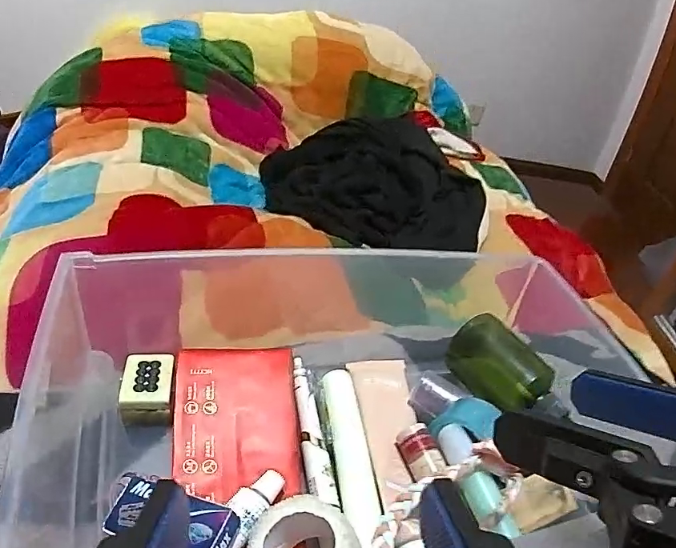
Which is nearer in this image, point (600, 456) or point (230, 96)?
point (600, 456)

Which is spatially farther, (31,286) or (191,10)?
(191,10)

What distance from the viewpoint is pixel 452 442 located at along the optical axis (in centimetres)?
20.0

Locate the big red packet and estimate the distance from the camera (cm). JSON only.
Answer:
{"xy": [236, 422], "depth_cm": 20.1}

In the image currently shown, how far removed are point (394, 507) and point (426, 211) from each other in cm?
54.7

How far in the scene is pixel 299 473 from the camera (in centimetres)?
19.4

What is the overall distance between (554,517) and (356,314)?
0.462ft

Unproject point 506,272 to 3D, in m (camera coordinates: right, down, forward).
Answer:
(0.096, -0.003, 0.271)

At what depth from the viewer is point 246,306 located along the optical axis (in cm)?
23.5

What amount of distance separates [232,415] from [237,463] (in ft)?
0.07

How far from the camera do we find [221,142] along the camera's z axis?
2.279 ft

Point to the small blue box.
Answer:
(202, 536)

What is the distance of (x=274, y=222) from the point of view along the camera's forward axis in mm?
516

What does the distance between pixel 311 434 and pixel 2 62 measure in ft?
5.54

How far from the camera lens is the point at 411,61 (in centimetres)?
89.3

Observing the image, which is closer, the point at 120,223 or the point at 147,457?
the point at 147,457

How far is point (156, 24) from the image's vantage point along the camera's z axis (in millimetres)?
744

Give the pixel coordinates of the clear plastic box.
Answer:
[114,296]

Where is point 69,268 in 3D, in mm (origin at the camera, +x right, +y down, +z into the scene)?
(-115, -6, 191)

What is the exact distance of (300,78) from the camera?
0.79 metres
